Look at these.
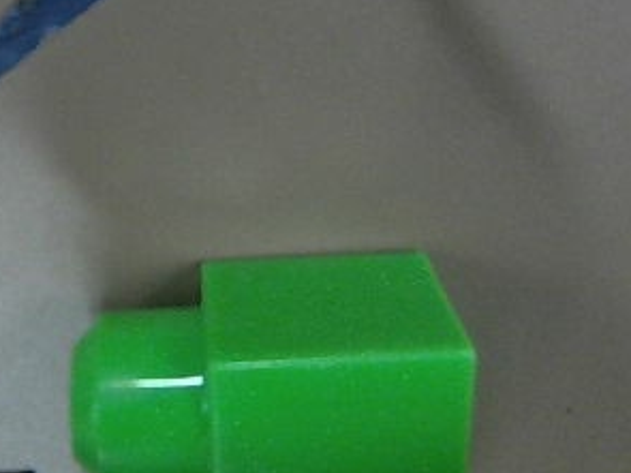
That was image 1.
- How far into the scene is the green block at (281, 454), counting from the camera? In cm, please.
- Approx. 14.5 cm.
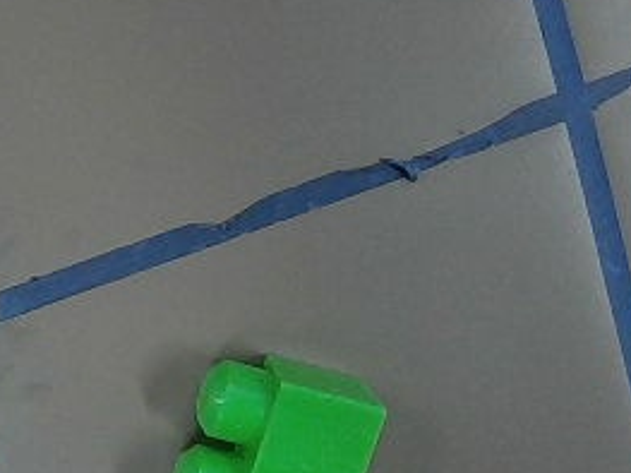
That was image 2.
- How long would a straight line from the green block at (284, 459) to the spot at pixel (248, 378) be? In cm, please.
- Approx. 3.0 cm.
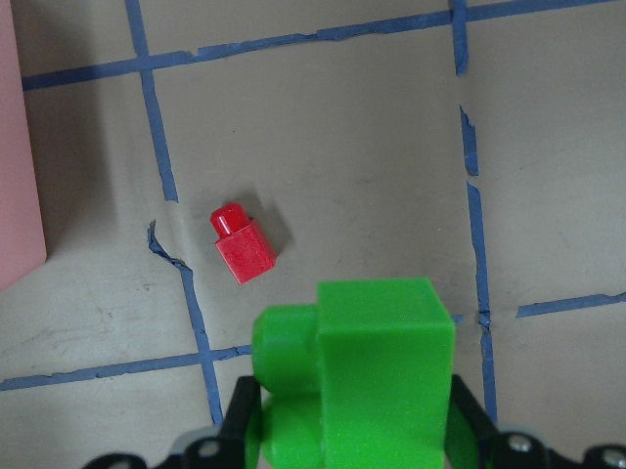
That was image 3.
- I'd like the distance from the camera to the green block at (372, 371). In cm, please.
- Approx. 13.0 cm.
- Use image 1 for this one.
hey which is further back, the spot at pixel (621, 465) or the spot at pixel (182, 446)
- The spot at pixel (621, 465).
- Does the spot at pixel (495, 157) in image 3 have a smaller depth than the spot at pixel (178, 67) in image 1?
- Nope.
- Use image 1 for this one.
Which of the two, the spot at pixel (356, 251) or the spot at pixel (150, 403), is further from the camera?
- The spot at pixel (356, 251).
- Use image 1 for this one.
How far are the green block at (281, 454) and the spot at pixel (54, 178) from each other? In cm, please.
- Approx. 5.5 cm.
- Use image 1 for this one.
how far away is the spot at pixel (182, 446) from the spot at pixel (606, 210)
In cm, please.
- Approx. 8.0 cm.
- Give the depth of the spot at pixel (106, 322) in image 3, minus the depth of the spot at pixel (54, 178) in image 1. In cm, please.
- 22.3 cm.
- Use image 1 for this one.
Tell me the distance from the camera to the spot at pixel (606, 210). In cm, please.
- Approx. 17.1 cm.
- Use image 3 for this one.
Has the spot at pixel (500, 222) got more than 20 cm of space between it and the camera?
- Yep.
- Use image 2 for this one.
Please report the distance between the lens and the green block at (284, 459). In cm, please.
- Approx. 36.9 cm.
